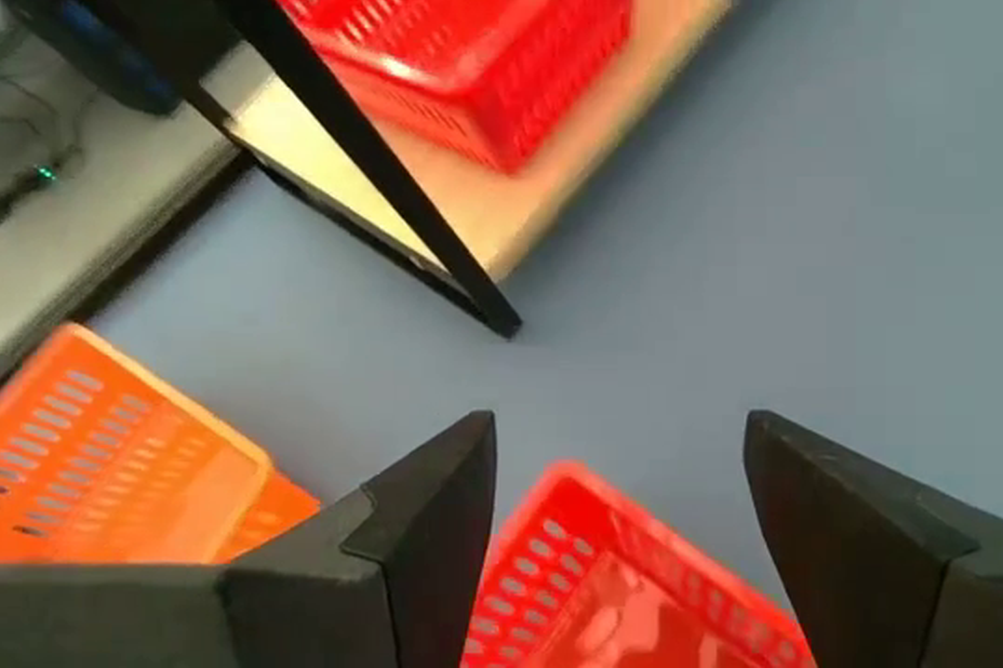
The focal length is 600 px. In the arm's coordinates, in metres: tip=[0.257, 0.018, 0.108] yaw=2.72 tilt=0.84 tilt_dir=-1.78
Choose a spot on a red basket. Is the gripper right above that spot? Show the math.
Red basket: at (613, 585)
Going straight down, the gripper lands at: (657, 514)
Offset right in the picture ≈ -0.022 m
Offset up in the picture ≈ -0.014 m
Picture right, in the arm's axes = (cos(yaw), sin(yaw)) = (cos(2.72), sin(2.72)) = (-0.912, 0.409)
Picture up, in the arm's axes = (-sin(yaw), cos(yaw)) = (-0.409, -0.912)
Move = offset right * picture right + offset up * picture up = -0.022 * (-0.912, 0.409) + (-0.014) * (-0.409, -0.912) = (0.026, 0.004) m
New position = tip + move = (0.257, 0.018) + (0.026, 0.004) = (0.283, 0.022) m
Distance to move = sqrt(0.026^2 + 0.004^2) = 0.026 m
Lined up (within 0.02 m)? 0.026 >= 0.02, so no
